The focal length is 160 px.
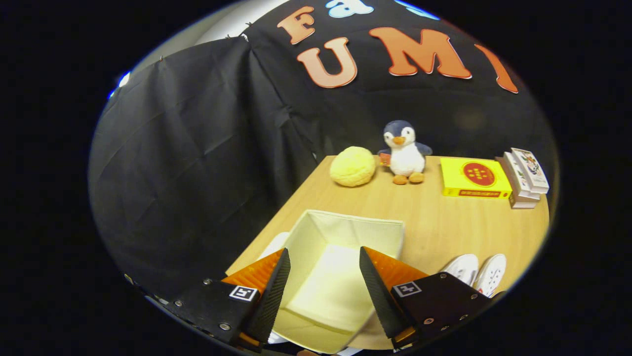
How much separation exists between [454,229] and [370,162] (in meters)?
0.360

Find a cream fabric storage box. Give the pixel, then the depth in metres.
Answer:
[345,230], 0.284 metres

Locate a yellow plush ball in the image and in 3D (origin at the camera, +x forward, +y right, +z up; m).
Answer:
(352, 167), at (0.515, 0.103, 0.064)

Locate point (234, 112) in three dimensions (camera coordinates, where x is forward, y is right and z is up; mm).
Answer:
(743, -493, 467)

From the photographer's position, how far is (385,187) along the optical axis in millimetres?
516

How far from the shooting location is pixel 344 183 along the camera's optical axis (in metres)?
0.556

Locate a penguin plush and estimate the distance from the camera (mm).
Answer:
(405, 151), 454 mm

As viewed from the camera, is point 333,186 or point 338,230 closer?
point 338,230

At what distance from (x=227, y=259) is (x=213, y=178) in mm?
571

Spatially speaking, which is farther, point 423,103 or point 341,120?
point 341,120

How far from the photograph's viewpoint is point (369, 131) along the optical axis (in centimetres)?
77.0

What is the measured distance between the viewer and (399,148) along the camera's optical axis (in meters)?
0.462

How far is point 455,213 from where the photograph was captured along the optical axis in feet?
1.056

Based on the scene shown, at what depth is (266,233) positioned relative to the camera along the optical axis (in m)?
0.516

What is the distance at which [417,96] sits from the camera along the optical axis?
0.487 meters

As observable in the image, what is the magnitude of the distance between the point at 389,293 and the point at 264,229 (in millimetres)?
539

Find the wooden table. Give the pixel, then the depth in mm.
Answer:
(444, 222), 321 mm

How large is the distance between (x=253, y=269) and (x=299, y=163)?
3.201 feet

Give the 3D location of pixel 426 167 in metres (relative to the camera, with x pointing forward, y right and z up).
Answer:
(0.520, 0.402, 0.075)

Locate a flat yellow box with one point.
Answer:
[474,178]

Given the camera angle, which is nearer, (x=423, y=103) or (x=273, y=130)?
(x=423, y=103)

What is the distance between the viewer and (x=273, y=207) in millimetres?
1022
